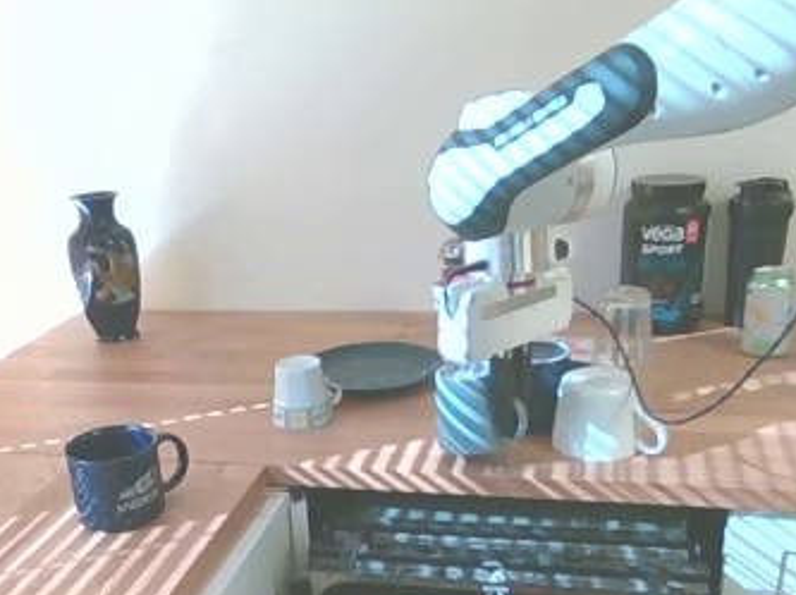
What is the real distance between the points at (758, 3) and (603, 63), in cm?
11.1
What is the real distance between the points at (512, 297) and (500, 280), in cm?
3.0
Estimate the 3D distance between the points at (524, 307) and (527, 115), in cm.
27.9
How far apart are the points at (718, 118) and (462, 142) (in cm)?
21.6
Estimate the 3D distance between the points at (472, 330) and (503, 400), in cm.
12.2
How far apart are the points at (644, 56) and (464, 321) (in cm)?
31.8
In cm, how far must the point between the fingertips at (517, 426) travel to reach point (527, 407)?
2.5
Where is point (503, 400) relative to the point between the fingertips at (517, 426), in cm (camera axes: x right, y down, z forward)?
-1.9, -2.9, -1.5
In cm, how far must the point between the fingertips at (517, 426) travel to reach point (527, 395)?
3.7
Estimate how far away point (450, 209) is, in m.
0.835
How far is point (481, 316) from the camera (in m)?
0.953
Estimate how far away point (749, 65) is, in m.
0.630
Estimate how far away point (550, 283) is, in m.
1.029
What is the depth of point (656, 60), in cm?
66.7
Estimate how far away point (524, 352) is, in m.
1.020
